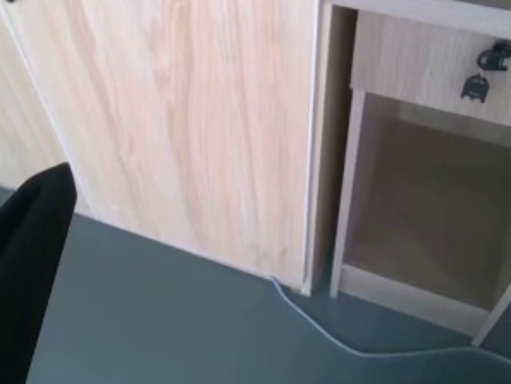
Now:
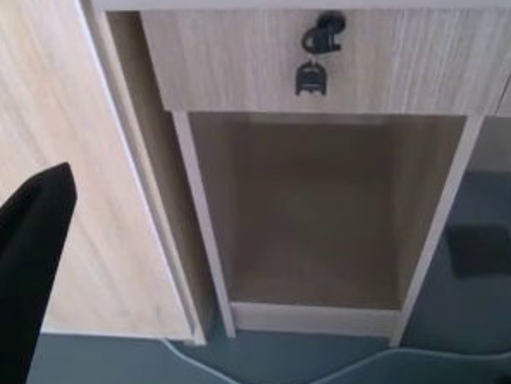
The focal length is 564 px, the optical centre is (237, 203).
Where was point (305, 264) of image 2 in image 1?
[413, 250]
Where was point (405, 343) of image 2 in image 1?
[486, 345]
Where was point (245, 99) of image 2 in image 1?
[417, 92]
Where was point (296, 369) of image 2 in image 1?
[381, 338]
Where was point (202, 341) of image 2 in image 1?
[307, 292]
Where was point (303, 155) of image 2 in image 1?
[434, 158]
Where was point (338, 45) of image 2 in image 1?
[505, 67]
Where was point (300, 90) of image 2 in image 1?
[464, 95]
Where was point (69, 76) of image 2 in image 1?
[290, 46]
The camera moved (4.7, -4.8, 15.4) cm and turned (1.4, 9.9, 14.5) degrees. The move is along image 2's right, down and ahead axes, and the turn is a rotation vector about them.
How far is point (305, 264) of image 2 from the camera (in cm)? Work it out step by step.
Match in image 1: (413, 250)
Lens distortion: small
Without the rotation = (413, 250) rotated by (-1.4, -9.9, -14.5) degrees = (319, 230)
Shift in y = 230 - 264 = -34 px
Pixels from centre = 230 - 203 = 27 px
Depth = (focal length * move down - pixels from centre * move ahead) / shift = (564 * (-4.8) - 27 * 15.4) / (-34) = (-2707.2 - 415.8) / (-34) = -3123 / (-34) = 91.9 cm
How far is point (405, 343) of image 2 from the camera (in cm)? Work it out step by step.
Match in image 1: (486, 345)
Lens distortion: small
Without the rotation = (486, 345) rotated by (-1.4, -9.9, -14.5) degrees = (406, 299)
Shift in y = 299 - 343 = -44 px
Pixels from centre = 299 - 203 = 96 px
Depth = (focal length * move down - pixels from centre * move ahead) / shift = (564 * (-4.8) - 96 * 15.4) / (-44) = (-2707.2 - 1478.4) / (-44) = -4185.6 / (-44) = 95.1 cm
